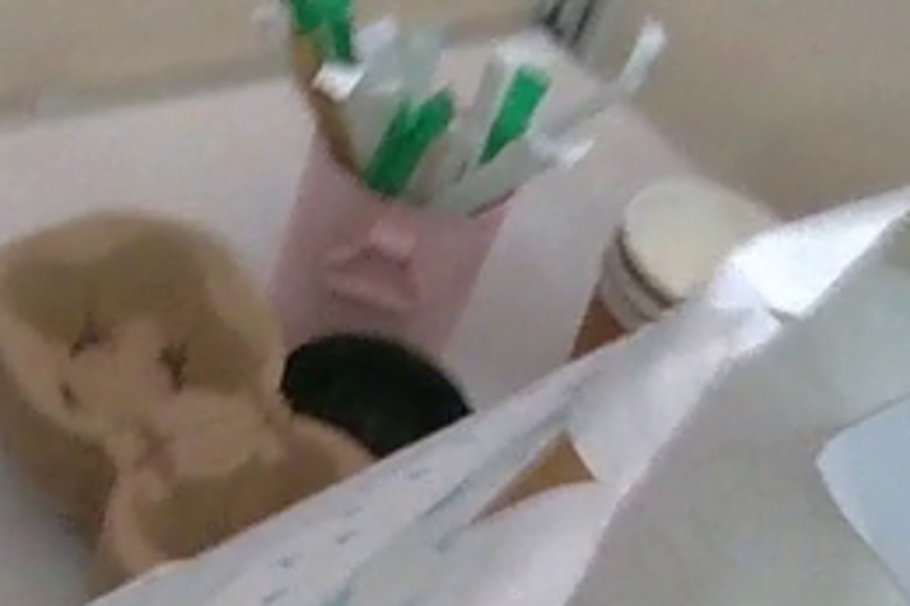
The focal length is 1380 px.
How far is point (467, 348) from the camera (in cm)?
68.5
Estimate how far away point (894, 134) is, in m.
0.816
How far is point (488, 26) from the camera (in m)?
0.954
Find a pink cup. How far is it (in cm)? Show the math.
Position in the image: (369, 260)
Opposite edges: (287, 235), (465, 297)
Span in pixels = sqrt((465 - 287)**2 + (297 - 235)**2) = 188 px
True span ~ 8.3 cm
Depth = focal length * true span / span in pixels = 1380 * 8.3 / 188 = 60.9 cm
